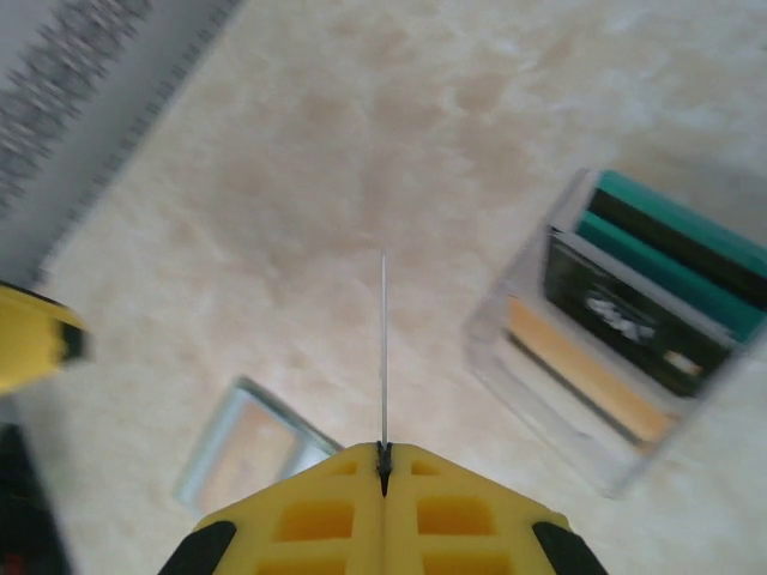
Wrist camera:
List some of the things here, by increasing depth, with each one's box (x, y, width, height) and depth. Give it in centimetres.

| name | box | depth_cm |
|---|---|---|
| teal box | [575, 171, 192, 172] | 19.1 |
| black object | [544, 229, 192, 168] | 20.2 |
| yellow black tool | [0, 282, 86, 113] | 22.4 |
| clear plastic box | [464, 170, 280, 327] | 24.3 |
| small transparent case | [176, 377, 166, 139] | 34.6 |
| gray patterned cloth | [0, 0, 241, 286] | 55.4 |

